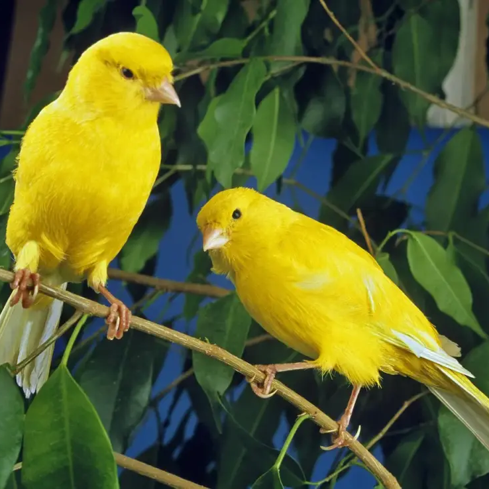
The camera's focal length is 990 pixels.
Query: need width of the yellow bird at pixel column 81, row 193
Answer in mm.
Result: 41 millimeters.
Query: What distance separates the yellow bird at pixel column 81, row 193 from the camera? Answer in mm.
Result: 302 millimeters.
